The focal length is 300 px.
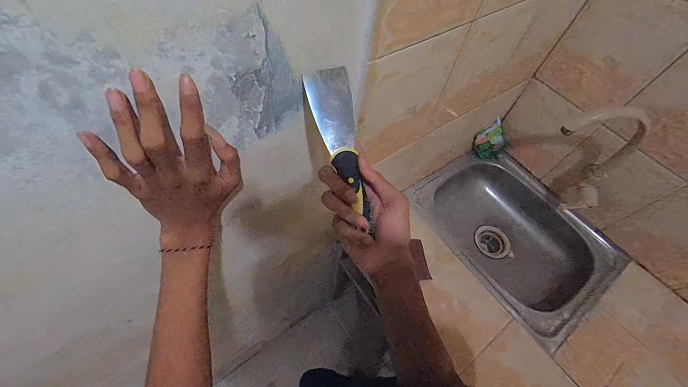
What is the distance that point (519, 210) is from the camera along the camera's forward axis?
0.915m

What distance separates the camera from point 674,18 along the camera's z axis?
1.733 ft

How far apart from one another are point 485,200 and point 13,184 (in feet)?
3.315

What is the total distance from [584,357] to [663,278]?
30.9cm

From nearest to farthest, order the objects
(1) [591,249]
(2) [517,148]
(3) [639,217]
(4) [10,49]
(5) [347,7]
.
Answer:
(4) [10,49] < (5) [347,7] < (3) [639,217] < (1) [591,249] < (2) [517,148]

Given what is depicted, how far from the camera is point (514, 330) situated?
0.661 metres

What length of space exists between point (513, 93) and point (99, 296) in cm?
98.4

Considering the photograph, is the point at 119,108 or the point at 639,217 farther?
the point at 639,217

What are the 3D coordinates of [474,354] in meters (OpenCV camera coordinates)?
(0.274, 0.339, 0.632)

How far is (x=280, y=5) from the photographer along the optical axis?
258mm

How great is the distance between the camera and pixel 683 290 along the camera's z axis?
0.703 m

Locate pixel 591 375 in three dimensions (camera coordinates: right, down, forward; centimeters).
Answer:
(51.0, 37.6, 62.0)

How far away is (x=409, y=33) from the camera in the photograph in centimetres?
37.5

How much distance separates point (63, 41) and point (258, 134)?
0.607ft

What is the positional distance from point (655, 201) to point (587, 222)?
0.167 m

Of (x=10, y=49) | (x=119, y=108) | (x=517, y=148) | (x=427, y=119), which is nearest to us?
(x=10, y=49)

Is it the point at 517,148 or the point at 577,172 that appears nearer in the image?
the point at 577,172

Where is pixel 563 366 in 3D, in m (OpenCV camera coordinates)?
(0.460, 0.363, 0.629)

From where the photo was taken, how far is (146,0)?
19.9cm

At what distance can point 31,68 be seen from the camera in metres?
0.191

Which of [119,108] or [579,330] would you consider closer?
[119,108]

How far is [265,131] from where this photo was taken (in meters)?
0.360

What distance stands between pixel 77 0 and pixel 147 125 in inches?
3.42
